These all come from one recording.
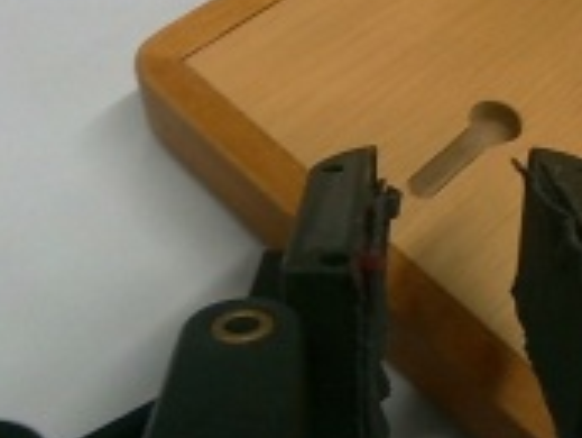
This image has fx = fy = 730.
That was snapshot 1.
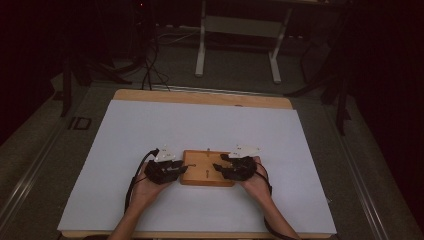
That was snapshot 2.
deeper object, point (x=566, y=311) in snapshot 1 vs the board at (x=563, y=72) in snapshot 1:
board at (x=563, y=72) in snapshot 1
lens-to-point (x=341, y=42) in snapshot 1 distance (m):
0.142
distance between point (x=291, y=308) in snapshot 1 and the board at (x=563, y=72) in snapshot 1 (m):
0.091
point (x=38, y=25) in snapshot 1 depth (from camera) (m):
0.173
